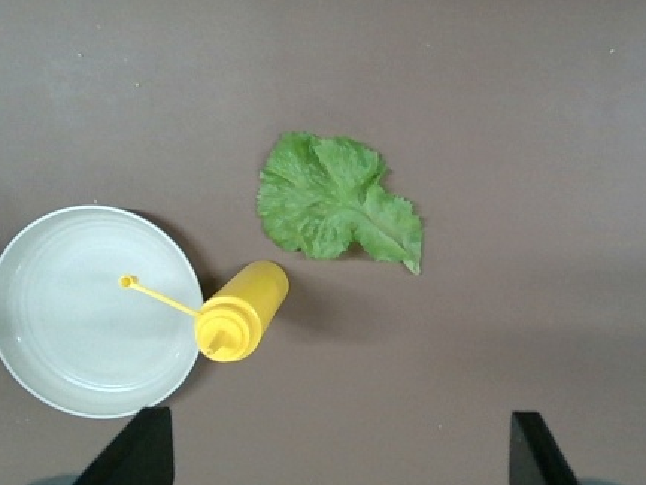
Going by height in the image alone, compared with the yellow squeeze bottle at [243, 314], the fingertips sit lower.
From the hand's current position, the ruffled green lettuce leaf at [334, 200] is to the left.
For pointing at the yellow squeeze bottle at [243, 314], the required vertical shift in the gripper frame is down.
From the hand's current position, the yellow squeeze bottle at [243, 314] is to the left.
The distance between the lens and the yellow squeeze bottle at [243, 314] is 406 mm.
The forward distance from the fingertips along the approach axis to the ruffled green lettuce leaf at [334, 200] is 371 mm.
